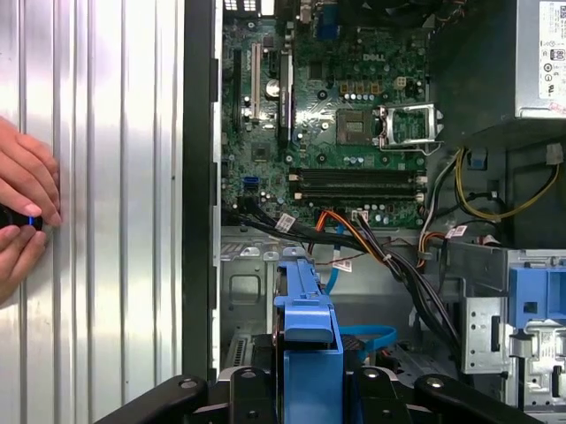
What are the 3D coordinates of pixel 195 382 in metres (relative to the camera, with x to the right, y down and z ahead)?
(-0.026, 0.052, 0.107)

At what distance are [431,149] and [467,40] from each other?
0.384 ft

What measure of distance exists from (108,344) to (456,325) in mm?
386

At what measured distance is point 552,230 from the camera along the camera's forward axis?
356 mm

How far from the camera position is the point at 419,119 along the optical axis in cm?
41.4

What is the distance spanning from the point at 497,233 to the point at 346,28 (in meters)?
0.29

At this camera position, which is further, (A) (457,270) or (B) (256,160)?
(B) (256,160)

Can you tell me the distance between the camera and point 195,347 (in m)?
0.25

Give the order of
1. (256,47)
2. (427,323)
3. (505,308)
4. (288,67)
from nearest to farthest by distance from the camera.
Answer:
1. (505,308)
2. (427,323)
3. (288,67)
4. (256,47)

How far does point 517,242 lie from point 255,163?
1.047 ft

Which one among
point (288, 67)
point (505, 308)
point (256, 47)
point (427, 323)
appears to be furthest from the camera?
point (256, 47)

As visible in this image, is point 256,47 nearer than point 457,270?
No

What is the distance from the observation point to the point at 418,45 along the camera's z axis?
415mm

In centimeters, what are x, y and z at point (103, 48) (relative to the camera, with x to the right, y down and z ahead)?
(-21.4, -20.2, 41.7)

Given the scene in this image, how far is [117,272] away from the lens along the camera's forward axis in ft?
1.38

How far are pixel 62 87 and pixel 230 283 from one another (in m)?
0.31

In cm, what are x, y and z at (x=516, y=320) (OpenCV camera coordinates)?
(17.9, 8.0, 26.5)

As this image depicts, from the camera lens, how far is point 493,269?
0.956ft

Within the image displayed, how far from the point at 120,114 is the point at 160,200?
115mm

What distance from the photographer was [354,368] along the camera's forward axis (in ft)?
0.40

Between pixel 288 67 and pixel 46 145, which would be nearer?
pixel 288 67

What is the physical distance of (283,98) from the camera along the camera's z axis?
339 mm

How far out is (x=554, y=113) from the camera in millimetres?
277
